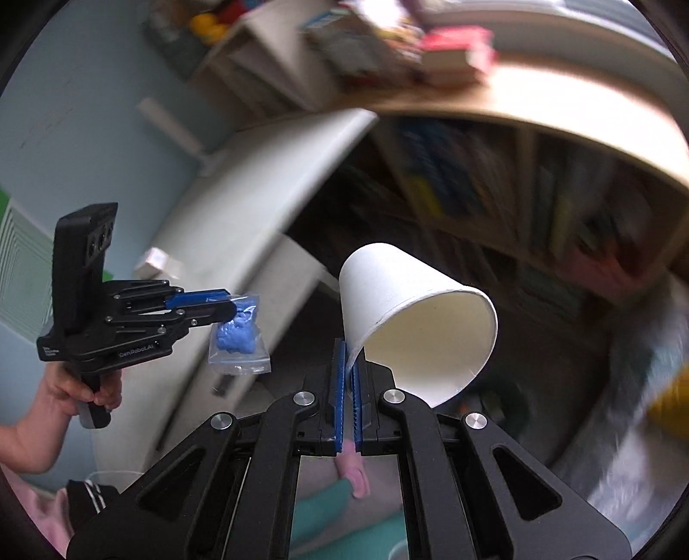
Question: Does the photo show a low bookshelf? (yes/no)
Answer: Yes.

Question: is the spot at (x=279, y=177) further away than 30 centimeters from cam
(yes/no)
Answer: Yes.

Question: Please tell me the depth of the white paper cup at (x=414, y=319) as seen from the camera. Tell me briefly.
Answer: Its depth is about 15.9 centimeters.

